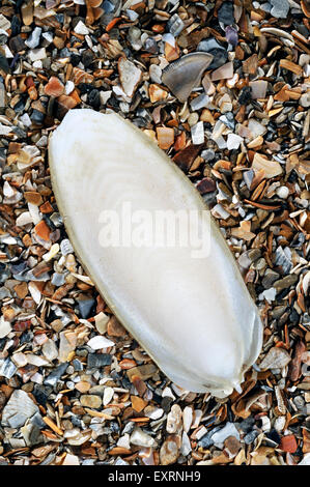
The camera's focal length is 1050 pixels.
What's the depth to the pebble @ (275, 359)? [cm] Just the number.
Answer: 42.5
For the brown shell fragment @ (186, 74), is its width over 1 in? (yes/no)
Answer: No.
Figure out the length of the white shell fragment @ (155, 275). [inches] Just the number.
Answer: 5.1
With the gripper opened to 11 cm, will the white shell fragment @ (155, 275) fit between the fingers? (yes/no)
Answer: Yes.
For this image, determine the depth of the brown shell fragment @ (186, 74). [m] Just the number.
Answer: 0.420
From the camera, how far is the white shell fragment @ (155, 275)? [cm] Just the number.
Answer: 41.8
